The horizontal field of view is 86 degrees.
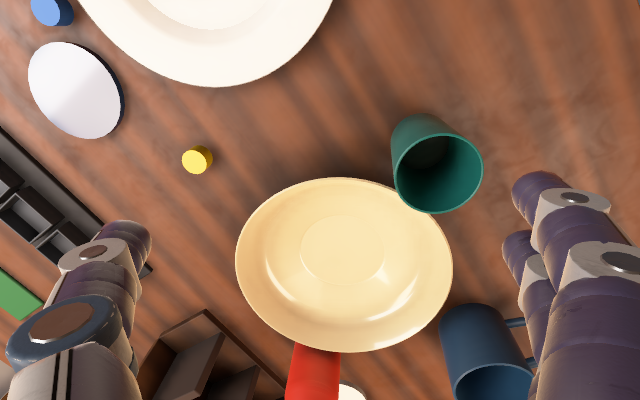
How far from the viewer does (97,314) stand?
7.7 cm

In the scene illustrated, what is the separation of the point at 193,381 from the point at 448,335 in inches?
12.88

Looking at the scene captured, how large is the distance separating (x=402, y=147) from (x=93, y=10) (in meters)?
0.311

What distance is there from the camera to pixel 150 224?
44.4 centimetres

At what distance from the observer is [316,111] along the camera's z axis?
0.358 metres

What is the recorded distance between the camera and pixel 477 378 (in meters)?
0.440

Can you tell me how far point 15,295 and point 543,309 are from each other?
684mm

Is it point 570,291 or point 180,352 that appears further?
point 180,352

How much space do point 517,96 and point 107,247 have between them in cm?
36.1

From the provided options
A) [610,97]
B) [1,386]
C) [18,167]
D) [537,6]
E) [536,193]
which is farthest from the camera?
[1,386]

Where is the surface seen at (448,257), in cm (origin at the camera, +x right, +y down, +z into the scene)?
(13.4, 6.0, 35.7)

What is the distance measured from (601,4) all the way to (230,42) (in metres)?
0.327

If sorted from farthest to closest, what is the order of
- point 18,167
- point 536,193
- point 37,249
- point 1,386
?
point 1,386 → point 37,249 → point 18,167 → point 536,193

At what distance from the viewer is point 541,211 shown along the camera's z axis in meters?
0.097

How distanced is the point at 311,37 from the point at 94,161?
29.5 cm

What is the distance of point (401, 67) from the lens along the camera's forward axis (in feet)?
1.087

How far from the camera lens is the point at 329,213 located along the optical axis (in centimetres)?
40.0

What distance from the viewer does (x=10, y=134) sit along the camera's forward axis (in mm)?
405

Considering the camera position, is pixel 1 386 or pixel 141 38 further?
pixel 1 386

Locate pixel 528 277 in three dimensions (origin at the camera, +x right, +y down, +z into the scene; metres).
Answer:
(0.064, 0.024, 0.106)

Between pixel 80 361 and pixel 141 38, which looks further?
pixel 141 38

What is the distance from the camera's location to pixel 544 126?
0.342 m

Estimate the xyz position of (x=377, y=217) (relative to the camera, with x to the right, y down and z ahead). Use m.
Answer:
(0.066, 0.020, 0.393)
